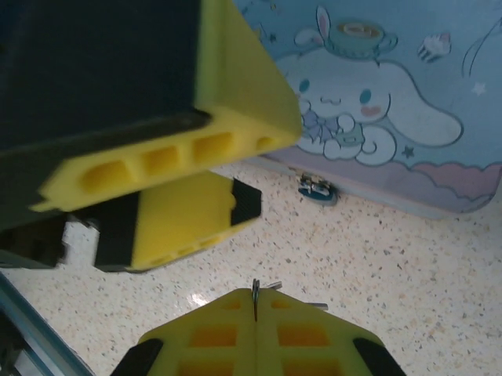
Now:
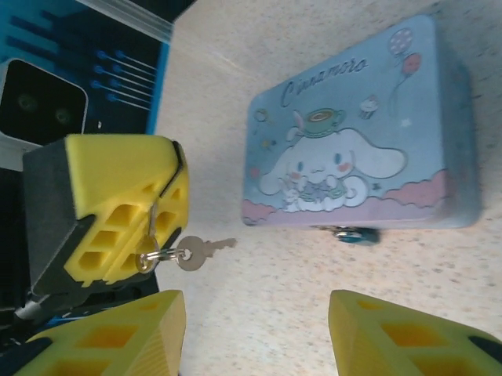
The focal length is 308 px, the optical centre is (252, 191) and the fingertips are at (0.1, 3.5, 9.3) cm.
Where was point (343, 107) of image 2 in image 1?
[399, 32]
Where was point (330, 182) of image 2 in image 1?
[344, 123]
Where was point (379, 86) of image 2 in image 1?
[460, 25]
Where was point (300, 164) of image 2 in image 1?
[304, 82]
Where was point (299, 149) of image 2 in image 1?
[310, 62]
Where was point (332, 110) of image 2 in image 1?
[380, 29]
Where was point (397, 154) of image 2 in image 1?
[451, 123]
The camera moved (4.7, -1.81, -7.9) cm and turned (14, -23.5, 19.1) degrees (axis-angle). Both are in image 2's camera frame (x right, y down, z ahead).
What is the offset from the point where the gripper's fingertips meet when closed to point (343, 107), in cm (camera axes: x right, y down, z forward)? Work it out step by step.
In image 1: (399, 32)
Lens distortion: small
Corrected for the turn = (399, 32) rotated by (-14, 23.5, -19.1) degrees = (499, 21)
Disparity in x = 499 - 343 = 156 px
Pixels from centre = 499 - 252 = 247 px
Depth = (focal length * move right - pixels from centre * move ahead) / disparity = (308 * 4.7 - 247 * (-7.9)) / 156 = (1447.6 - (-1951.3)) / 156 = 3398.9 / 156 = 21.8 cm
Right of the camera = (x - centre x) * depth / focal length = (343 - 252) * 21.8 / 308 = 6.4 cm
Down from the camera = (y - centre y) * depth / focal length = (107 - 191) * 21.8 / 308 = -5.9 cm
Offset = (right, down, depth) - fingertips = (6.4, -5.9, 21.8) - (0.1, 3.5, 9.3) = (6.3, -9.4, 12.5) cm
Between the fingers? no
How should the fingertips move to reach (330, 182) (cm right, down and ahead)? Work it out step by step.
In image 1: (344, 123)
Lens distortion: small
Corrected for the turn = (344, 123) rotated by (-14, 23.5, -19.1) degrees = (479, 138)
Disparity in x = 479 - 330 = 149 px
Pixels from centre = 479 - 252 = 227 px
Depth = (focal length * move right - pixels from centre * move ahead) / disparity = (308 * 4.7 - 227 * (-7.9)) / 149 = (1447.6 - (-1793.3)) / 149 = 3240.9 / 149 = 21.8 cm
Right of the camera = (x - centre x) * depth / focal length = (330 - 252) * 21.8 / 308 = 5.5 cm
Down from the camera = (y - centre y) * depth / focal length = (182 - 191) * 21.8 / 308 = -0.6 cm
Offset = (right, down, depth) - fingertips = (5.5, -0.6, 21.8) - (0.1, 3.5, 9.3) = (5.4, -4.1, 12.5) cm
Between the fingers? no
